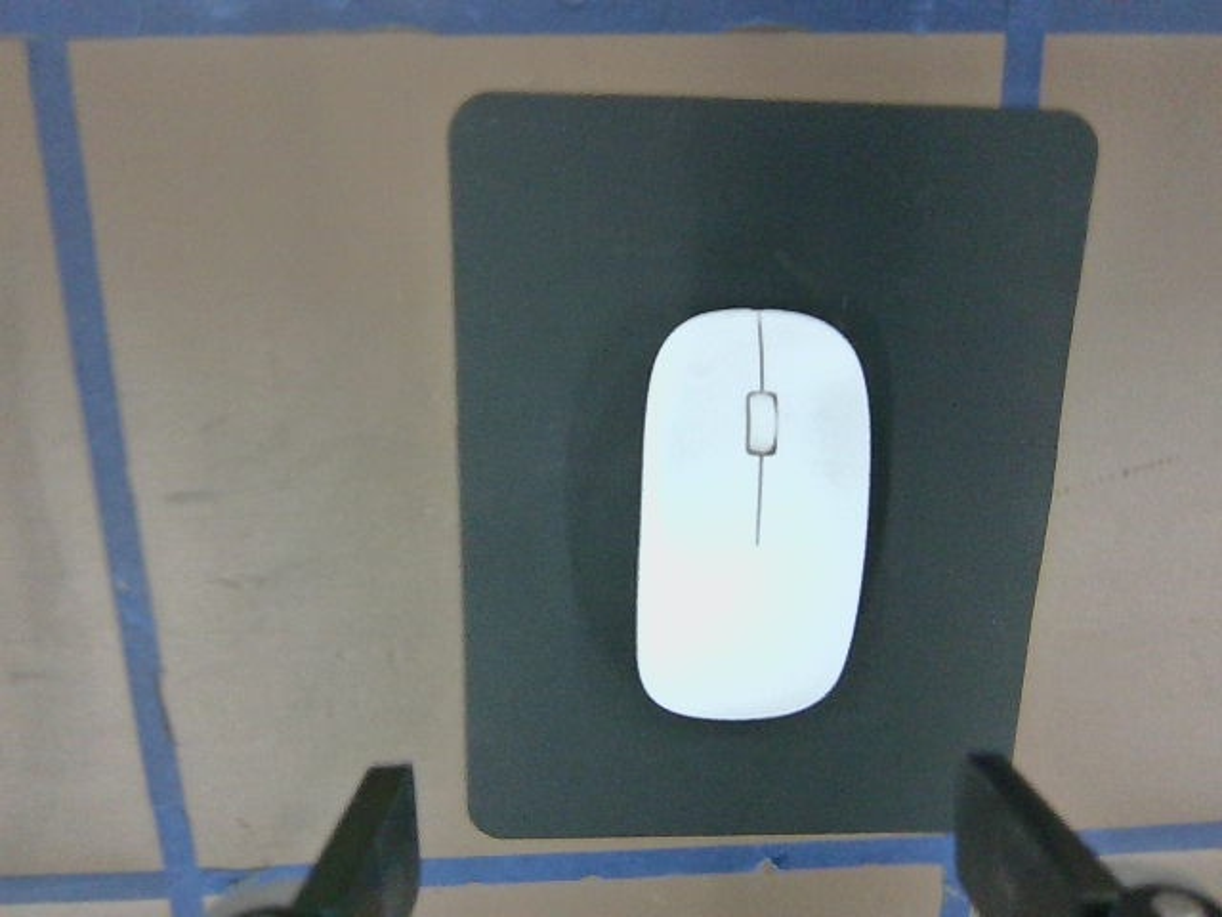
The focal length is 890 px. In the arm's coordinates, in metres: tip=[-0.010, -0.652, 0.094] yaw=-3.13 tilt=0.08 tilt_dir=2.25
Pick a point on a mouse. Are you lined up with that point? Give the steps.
Mouse: at (757, 402)
Going straight down, the gripper lands at: (647, 633)
Gap right in the image: about 0.027 m
Gap up in the image: about 0.061 m
Image right, in the arm's axes = (cos(yaw), sin(yaw)) = (cos(-3.13), sin(-3.13)) = (-1.000, -0.012)
Image up, in the arm's axes = (-sin(yaw), cos(yaw)) = (0.012, -1.000)
Move = gap right * image right + gap up * image up = 0.027 * (-1.000, -0.012) + 0.061 * (0.012, -1.000) = (-0.026, -0.061) m
Target = tip + move = (-0.010, -0.652) + (-0.026, -0.061) = (-0.036, -0.713) m
Length of the move = sqrt((-0.026)^2 + (-0.061)^2) = 0.066 m
Lined up (within 0.02 m)? 0.066 >= 0.02, so no
